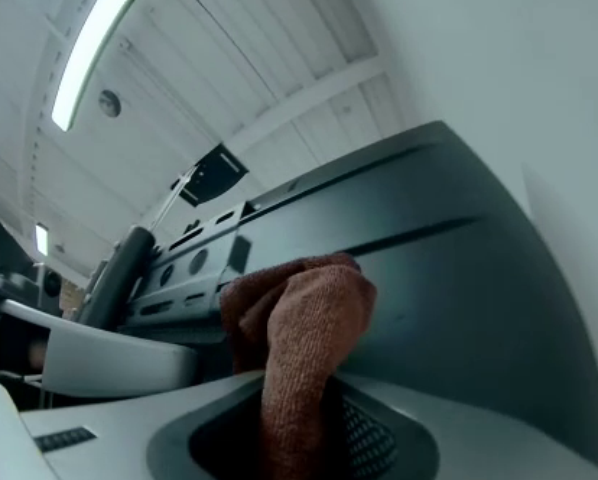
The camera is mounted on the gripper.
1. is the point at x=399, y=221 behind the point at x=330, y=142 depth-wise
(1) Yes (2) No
2
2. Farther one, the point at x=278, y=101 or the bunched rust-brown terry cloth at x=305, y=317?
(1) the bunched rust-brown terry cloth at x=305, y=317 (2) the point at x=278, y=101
2
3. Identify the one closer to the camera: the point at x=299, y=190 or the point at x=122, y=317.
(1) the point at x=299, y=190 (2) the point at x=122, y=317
2
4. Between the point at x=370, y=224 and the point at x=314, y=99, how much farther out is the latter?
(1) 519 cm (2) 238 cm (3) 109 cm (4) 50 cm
3
